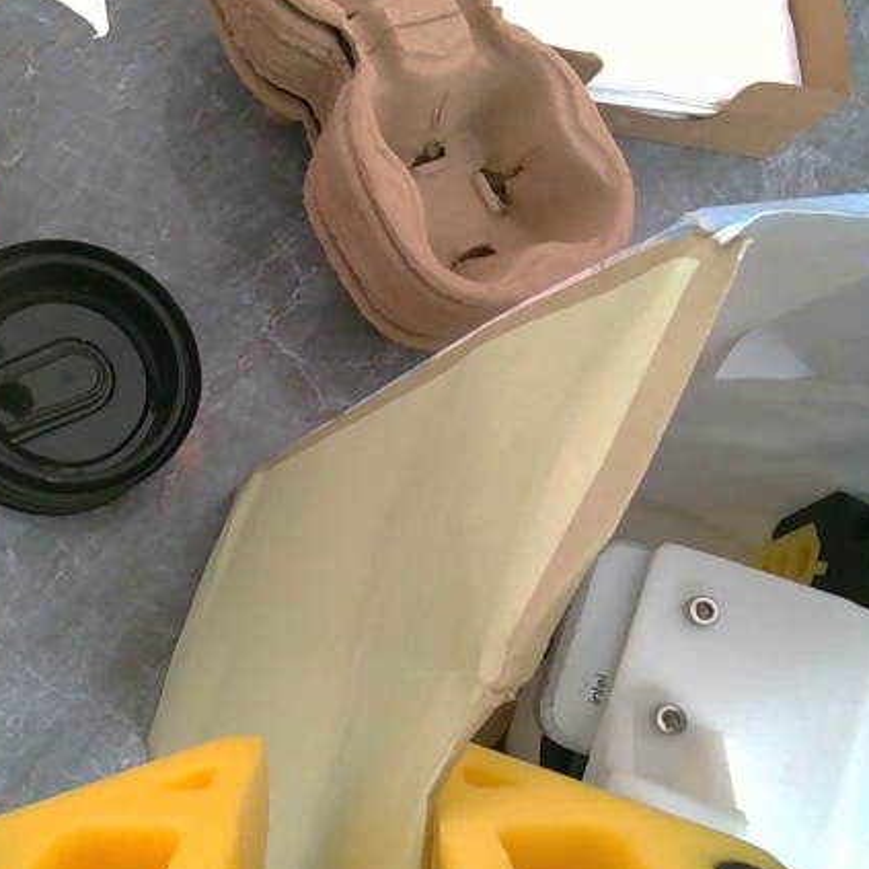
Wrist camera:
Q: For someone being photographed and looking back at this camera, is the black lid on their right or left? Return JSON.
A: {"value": "right"}
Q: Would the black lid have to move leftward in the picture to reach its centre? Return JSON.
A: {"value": "no"}
